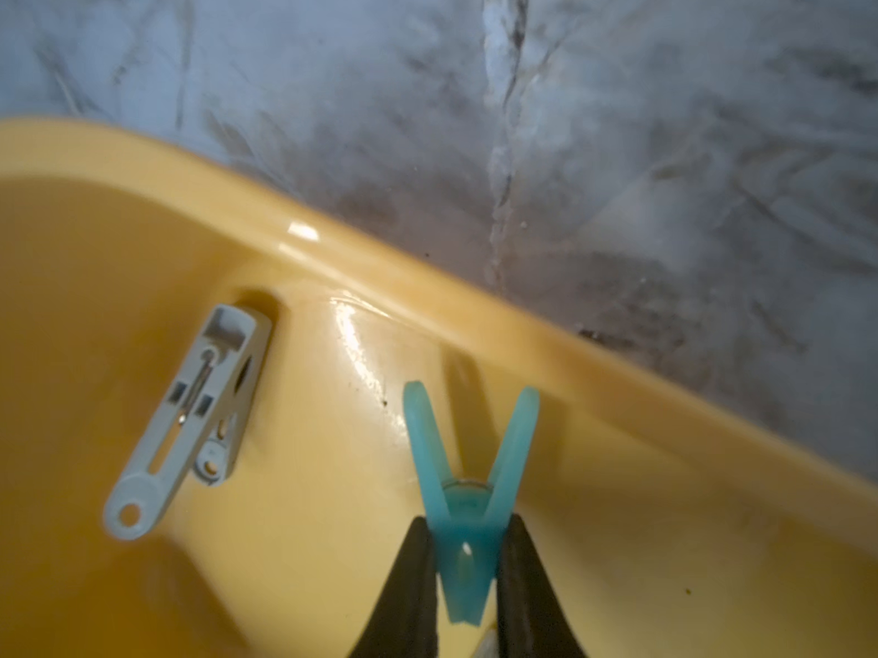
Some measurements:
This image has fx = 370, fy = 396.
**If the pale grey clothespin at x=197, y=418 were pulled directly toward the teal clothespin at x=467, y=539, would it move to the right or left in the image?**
Right.

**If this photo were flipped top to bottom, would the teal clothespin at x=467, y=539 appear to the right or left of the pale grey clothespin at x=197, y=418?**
Right.

